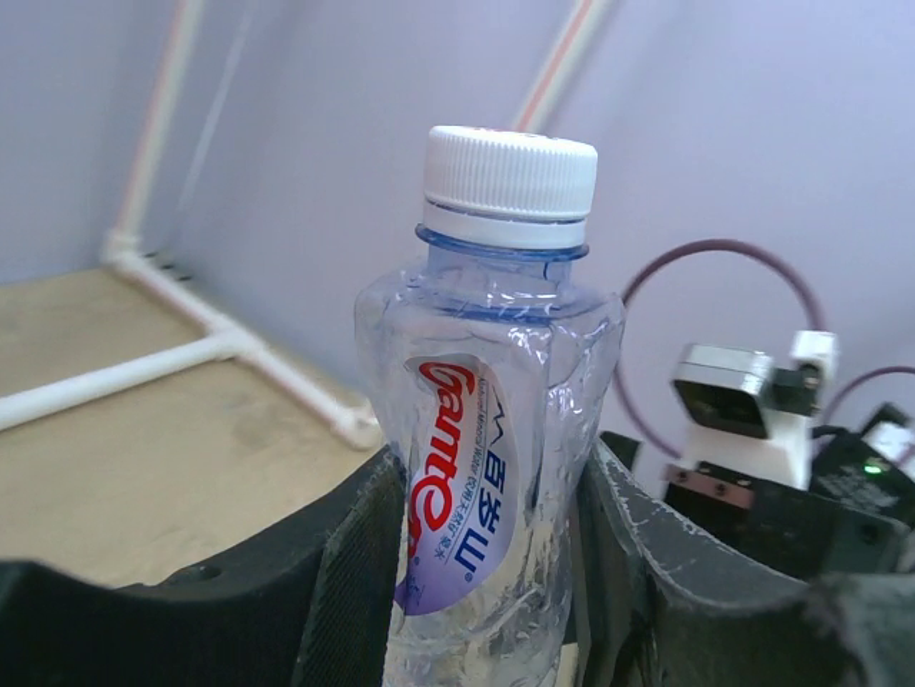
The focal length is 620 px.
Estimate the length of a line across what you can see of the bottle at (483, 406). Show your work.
True size ~ 4.2 cm
Edge pixels: (373, 406), (599, 406)
Size in the image = 599 - 373 = 226 px
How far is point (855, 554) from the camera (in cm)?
24.5
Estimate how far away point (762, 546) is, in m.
0.266
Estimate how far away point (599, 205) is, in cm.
71.5
